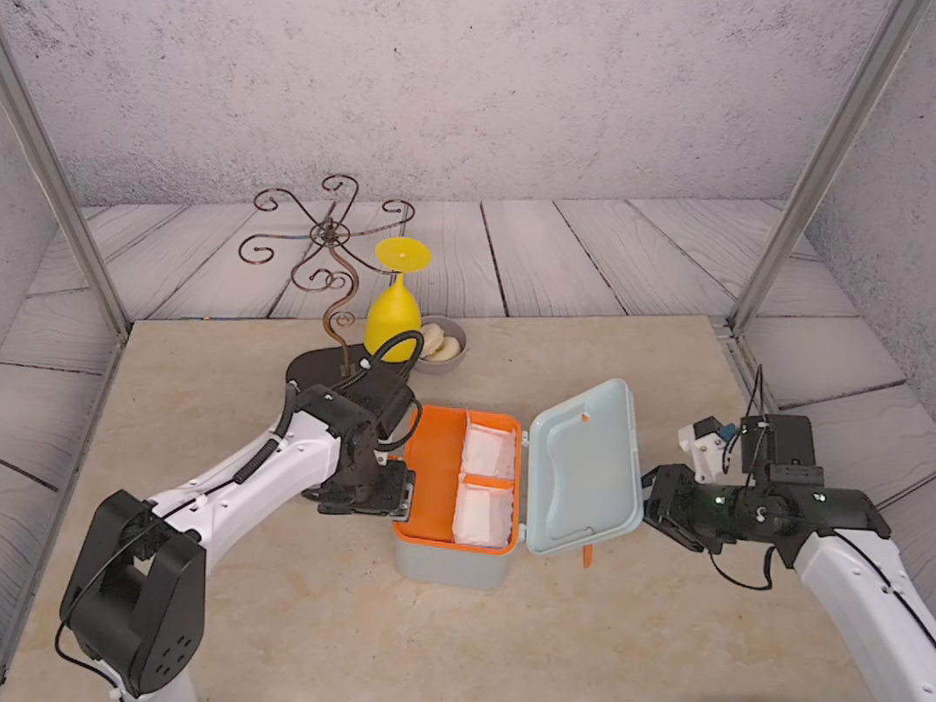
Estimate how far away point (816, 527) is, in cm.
54.3
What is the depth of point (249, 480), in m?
0.534
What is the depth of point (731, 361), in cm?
118.6
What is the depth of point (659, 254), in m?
1.159
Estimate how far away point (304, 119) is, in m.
0.974
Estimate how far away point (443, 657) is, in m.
0.848
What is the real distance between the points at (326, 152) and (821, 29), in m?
0.700
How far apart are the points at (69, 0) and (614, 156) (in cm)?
79.6
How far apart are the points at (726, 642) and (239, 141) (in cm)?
98.3
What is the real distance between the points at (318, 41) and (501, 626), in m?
0.827
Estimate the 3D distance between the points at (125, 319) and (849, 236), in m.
1.228
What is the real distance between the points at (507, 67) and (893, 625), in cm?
78.1
